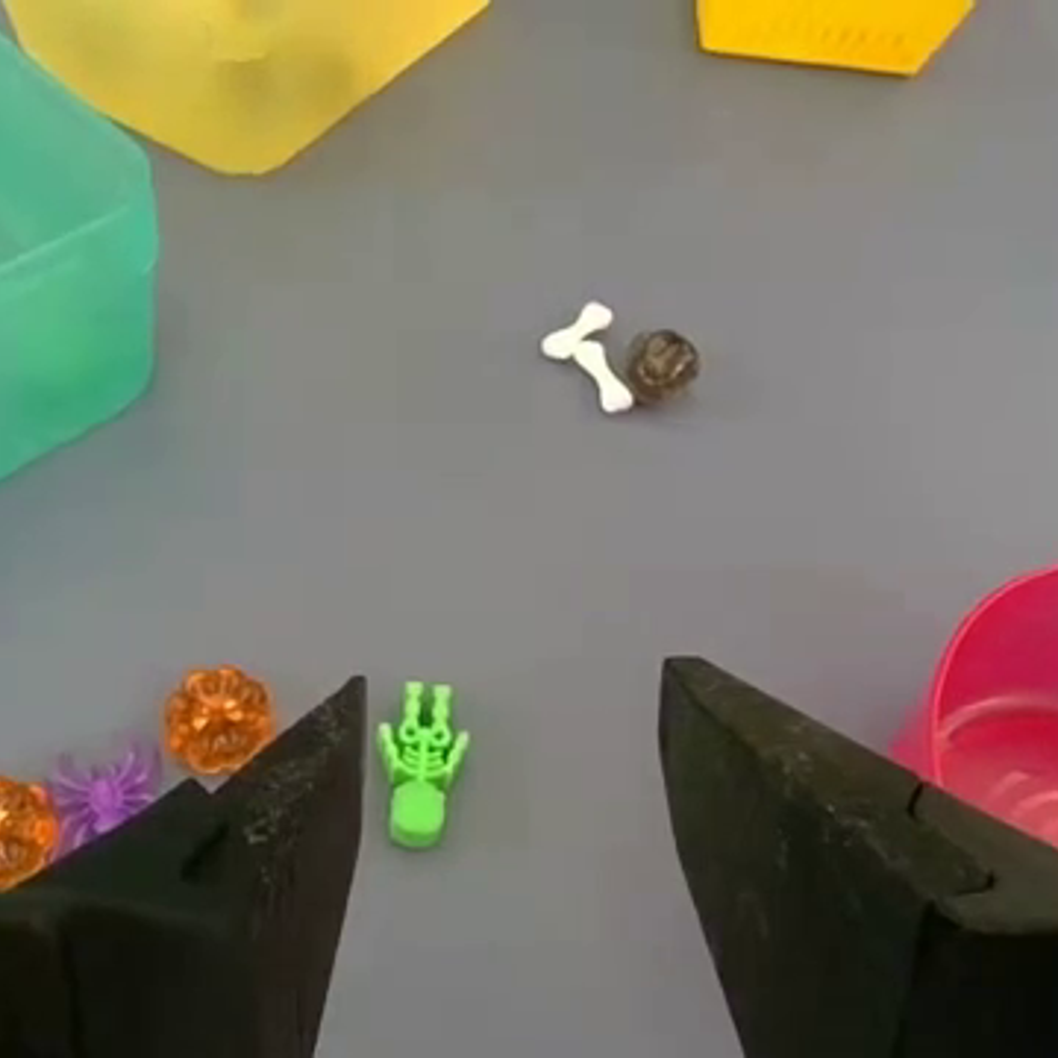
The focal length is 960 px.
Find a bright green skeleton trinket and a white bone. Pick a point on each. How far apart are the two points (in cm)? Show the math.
Bright green skeleton trinket: pixel (424, 750), depth: about 20.4 cm
White bone: pixel (565, 348), depth: about 28.1 cm
Difference across the image: about 11.1 cm
Depth difference = 28.1 - 20.4 = 7.7 cm
Straight-line distance = sqrt(difference across the image^2 + depth difference^2) = sqrt(11.1^2 + 7.7^2) = 13.5 cm
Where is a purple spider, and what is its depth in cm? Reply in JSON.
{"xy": [104, 794], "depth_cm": 19.8}
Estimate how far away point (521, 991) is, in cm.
18.8
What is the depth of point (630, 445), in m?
0.27
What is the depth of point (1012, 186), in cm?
35.3
